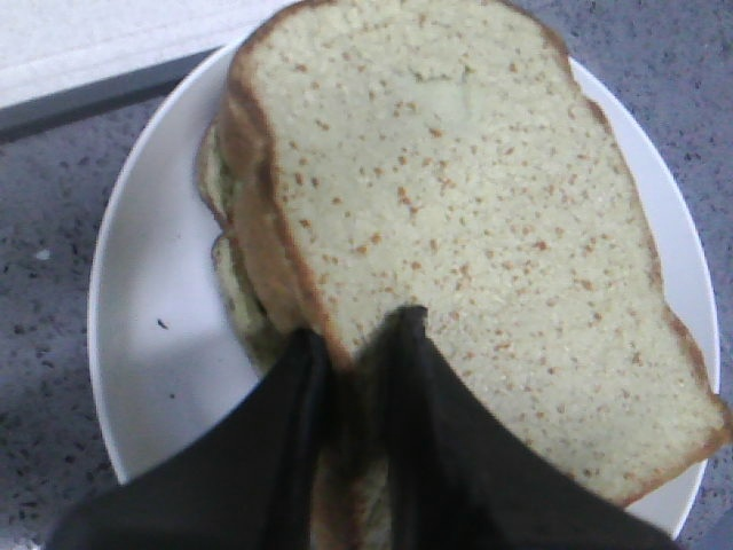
What's the z-distance of point (x=553, y=135) from the camera? (Unit: centimetres)
Answer:
14.3 cm
Estimate how far from the lens point (x=347, y=339) is. (Unit: centimetres)
Answer:
11.4 cm
Estimate depth: point (x=58, y=518). (Unit: centimetres)
Answer:
13.2 cm
How far away does point (x=679, y=399) sit from the point where this was shot? (Unit: centimetres)
Answer:
14.4 cm
how far apart point (x=58, y=518) and point (x=502, y=485)
(Unit: centimetres)
Answer:
11.5 cm
